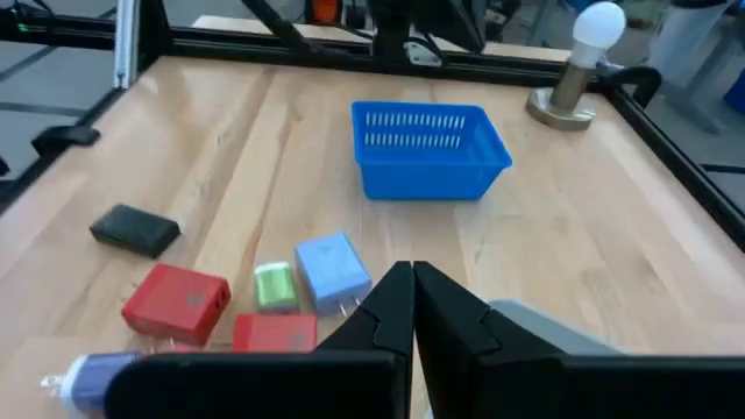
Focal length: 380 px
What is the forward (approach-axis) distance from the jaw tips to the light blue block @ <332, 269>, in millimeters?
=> 160 mm or so.
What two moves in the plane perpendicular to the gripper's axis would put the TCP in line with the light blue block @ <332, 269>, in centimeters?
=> It's 4.3 cm left and 8.7 cm down.
